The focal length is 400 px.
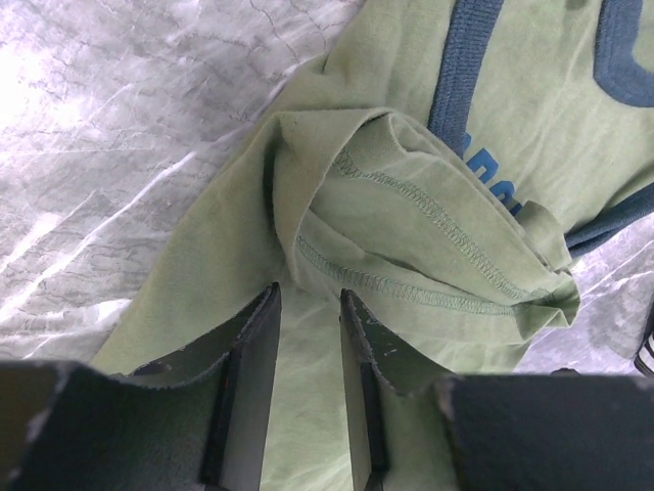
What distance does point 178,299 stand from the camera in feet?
0.49

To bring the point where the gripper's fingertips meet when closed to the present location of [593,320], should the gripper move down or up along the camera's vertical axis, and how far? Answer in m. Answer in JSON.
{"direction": "down", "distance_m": 0.048}

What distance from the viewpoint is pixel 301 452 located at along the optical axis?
0.695 feet

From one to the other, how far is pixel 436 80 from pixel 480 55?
0.054 feet

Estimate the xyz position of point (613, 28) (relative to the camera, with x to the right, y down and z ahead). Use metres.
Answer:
(0.115, -0.088, 0.159)

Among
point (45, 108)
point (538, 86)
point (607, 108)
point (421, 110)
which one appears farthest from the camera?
point (607, 108)

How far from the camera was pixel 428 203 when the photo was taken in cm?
16.4

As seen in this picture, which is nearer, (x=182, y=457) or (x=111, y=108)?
(x=182, y=457)

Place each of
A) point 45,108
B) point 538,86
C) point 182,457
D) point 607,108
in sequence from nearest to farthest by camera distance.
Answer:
point 182,457, point 45,108, point 538,86, point 607,108

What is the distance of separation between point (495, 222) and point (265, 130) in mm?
105

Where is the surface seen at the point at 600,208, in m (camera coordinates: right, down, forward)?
(0.174, -0.025, 0.251)

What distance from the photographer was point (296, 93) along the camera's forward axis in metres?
0.13

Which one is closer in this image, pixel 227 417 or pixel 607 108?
pixel 227 417

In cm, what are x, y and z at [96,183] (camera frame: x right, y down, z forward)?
(-7.6, -2.1, 13.2)

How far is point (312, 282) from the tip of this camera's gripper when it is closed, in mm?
13

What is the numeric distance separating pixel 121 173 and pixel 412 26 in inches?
4.17

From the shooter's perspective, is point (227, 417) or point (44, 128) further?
point (44, 128)

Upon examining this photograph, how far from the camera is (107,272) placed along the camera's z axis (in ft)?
0.49

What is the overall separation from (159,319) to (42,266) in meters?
0.04

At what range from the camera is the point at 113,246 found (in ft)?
0.48

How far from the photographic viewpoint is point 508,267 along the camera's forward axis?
0.18 meters

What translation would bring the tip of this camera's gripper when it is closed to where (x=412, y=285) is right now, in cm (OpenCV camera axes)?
(4.3, -0.1, 2.4)

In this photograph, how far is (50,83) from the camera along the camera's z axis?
11.2cm

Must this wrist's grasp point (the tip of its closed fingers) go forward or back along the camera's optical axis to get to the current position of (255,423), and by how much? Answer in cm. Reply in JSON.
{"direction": "back", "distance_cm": 5.0}

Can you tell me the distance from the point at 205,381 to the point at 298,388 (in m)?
0.15

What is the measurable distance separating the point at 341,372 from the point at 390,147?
13.0cm

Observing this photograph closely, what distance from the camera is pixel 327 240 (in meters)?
0.16
